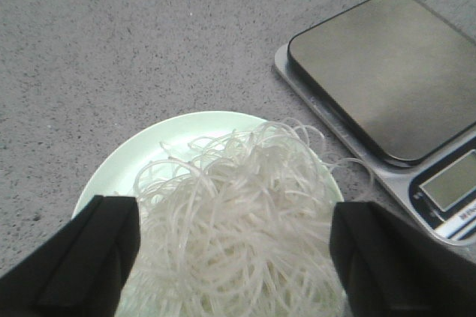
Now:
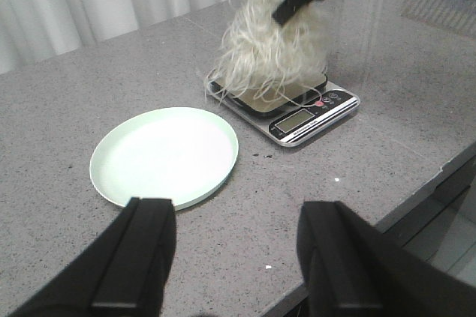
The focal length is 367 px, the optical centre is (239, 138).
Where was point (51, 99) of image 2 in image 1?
[12, 49]
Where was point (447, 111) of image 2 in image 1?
out of view
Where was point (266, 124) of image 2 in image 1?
[403, 179]
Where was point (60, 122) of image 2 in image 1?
[24, 105]
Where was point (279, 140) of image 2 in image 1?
[432, 229]
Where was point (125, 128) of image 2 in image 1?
[134, 148]
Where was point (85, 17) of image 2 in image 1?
out of view
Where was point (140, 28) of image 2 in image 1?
out of view
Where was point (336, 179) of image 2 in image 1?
out of view
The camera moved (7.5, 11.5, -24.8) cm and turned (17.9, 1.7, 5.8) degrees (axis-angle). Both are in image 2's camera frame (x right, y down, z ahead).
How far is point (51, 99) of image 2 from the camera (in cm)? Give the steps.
In image 1: (12, 49)
Lens distortion: small
With the camera's turn undone = (12, 49) rotated by (-17.9, -1.7, -5.8) degrees = (-2, 189)
Shift in y = 189 - 99 = 90 px
Pixels from centre = 189 - 138 = 51 px
Depth = (focal length * move down - pixels from centre * move ahead) / shift = (367 * 11.5 - 51 * (-24.8)) / 90 = (4220.5 - (-1264.8)) / 90 = 5485.3 / 90 = 60.9 cm
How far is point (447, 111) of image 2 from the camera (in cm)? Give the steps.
In image 1: out of view, so can't triangulate
Depth ≈ 51.5 cm
